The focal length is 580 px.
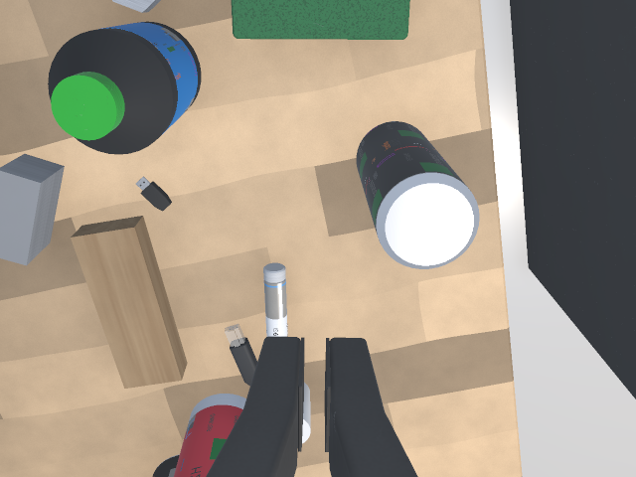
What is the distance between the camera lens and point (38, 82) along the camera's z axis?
0.391 m

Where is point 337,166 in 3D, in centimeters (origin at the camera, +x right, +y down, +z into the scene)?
(1.4, -5.2, 41.8)

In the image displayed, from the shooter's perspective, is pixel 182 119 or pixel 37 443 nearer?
pixel 182 119

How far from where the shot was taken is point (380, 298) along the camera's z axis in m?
0.461

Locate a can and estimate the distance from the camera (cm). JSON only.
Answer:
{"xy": [414, 198], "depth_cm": 28.6}

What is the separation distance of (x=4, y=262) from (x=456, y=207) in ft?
1.137

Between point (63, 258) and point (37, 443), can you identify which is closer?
point (63, 258)

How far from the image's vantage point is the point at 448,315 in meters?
0.468

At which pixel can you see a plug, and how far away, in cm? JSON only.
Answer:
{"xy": [154, 194], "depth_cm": 41.5}

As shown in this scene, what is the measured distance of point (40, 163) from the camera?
40.3cm

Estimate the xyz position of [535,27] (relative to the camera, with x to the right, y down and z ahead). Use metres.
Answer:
(0.372, -0.361, 0.989)

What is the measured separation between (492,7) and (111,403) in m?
0.972

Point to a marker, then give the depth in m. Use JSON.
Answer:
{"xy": [275, 300], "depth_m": 0.440}

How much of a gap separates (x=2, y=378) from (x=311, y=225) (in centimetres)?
29.2

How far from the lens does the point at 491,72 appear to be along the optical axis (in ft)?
3.731

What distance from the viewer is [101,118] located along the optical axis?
270 mm

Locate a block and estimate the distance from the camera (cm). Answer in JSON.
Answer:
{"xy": [130, 300], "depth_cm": 43.0}

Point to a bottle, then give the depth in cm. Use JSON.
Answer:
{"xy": [123, 84], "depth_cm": 28.2}

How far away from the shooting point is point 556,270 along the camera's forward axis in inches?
44.11

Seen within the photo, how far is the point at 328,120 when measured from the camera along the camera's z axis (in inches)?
15.93

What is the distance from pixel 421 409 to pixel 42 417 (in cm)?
32.9

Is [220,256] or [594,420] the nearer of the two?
[220,256]
